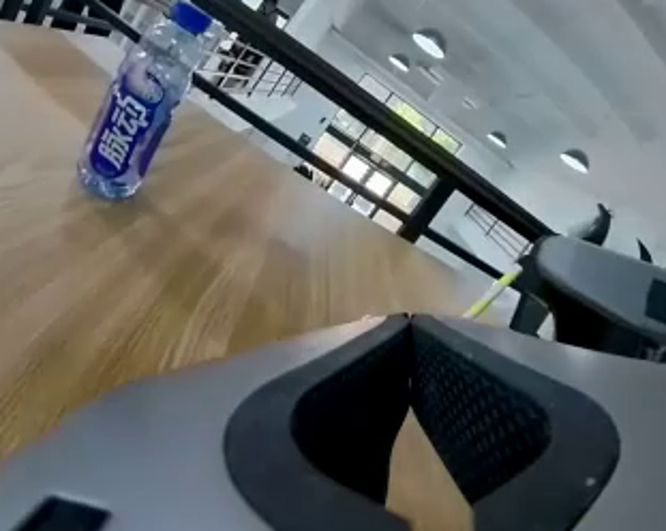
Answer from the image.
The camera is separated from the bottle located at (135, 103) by 0.26m.
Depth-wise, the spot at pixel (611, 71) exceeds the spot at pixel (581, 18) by 0.43m.
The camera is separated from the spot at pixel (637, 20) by 1.84m.
